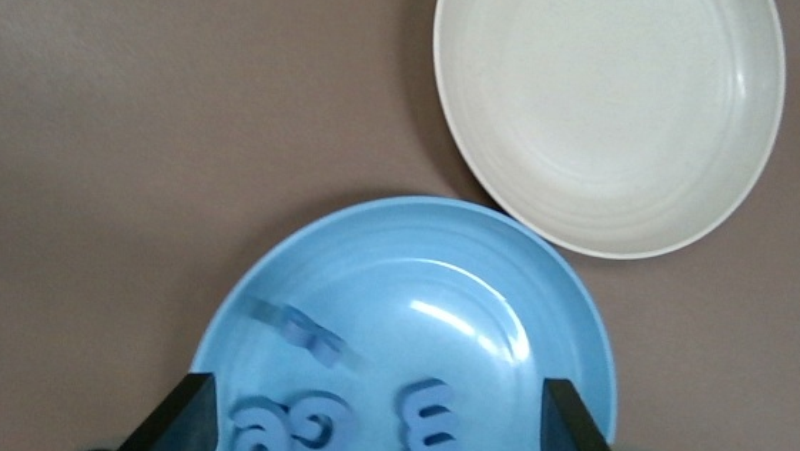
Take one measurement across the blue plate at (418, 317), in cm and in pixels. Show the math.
True size ≈ 18.9 cm
Edge pixels: (194, 363), (612, 363)
Size in pixels = 612 - 194 = 418 px
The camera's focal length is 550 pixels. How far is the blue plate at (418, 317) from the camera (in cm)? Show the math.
Depth = focal length × true size / size in pixels = 550 × 18.9 / 418 = 24.9 cm
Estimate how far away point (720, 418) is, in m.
0.315
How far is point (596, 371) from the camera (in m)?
0.269
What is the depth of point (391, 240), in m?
0.255
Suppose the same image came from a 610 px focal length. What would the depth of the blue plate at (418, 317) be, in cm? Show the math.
Depth = focal length × true size / size in pixels = 610 × 18.9 / 418 = 27.6 cm
